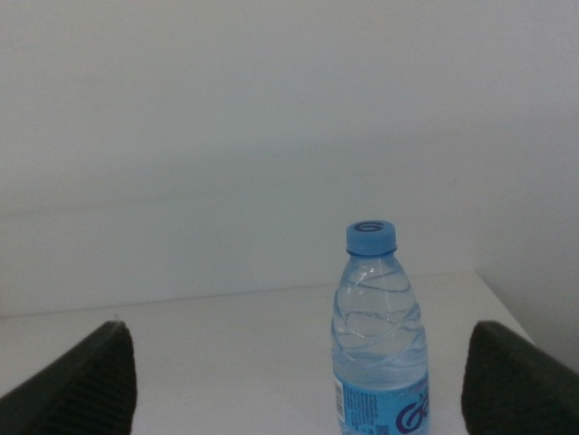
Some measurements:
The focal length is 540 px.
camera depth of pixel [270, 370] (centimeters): 51
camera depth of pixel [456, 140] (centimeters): 62
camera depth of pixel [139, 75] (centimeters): 58
